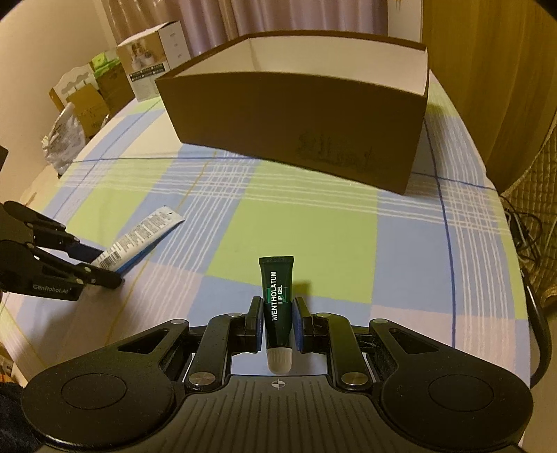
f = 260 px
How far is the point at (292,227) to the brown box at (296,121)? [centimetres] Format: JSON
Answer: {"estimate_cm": 10.6}
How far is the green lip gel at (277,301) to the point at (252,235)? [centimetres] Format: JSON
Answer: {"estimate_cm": 12.7}
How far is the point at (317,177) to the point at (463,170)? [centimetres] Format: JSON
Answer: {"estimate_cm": 18.9}
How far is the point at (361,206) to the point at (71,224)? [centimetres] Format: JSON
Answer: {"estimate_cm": 39.6}
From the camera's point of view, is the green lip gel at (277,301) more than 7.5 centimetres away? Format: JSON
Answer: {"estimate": true}
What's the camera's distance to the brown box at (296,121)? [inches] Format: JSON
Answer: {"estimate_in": 9.5}
